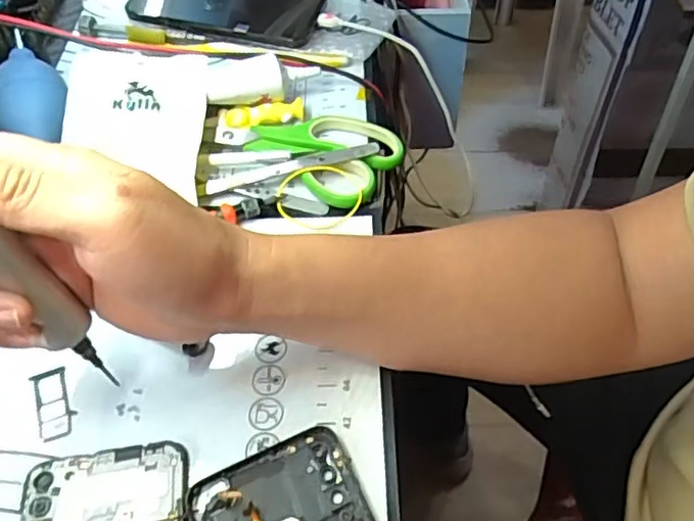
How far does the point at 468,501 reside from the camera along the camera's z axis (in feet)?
3.29

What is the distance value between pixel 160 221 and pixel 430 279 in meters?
0.13

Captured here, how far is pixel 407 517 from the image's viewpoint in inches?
38.22

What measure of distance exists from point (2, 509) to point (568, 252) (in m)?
0.29

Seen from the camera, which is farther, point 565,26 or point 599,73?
point 565,26

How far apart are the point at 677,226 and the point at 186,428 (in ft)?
0.87

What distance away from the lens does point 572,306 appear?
0.32 meters

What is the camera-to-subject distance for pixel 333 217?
386 mm

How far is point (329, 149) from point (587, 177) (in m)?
0.69

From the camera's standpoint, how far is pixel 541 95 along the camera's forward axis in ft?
5.08

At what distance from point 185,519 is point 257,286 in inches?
4.22

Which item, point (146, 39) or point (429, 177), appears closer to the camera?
point (146, 39)

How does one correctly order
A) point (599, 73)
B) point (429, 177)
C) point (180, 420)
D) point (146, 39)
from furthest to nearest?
point (429, 177), point (599, 73), point (146, 39), point (180, 420)

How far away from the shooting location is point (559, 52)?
1474mm

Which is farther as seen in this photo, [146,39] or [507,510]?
[507,510]

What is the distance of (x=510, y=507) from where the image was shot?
1.00 metres

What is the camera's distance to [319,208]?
1.285 ft

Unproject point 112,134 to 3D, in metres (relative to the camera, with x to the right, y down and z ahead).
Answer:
(-0.147, -0.080, 0.388)

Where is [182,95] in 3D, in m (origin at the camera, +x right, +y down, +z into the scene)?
(-0.109, -0.110, 0.405)

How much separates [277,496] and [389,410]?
0.221 ft

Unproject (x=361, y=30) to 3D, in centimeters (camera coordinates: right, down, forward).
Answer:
(1.2, -19.0, 49.0)

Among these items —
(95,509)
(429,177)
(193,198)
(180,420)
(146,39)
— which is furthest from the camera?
(429,177)

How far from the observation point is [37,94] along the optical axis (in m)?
0.39
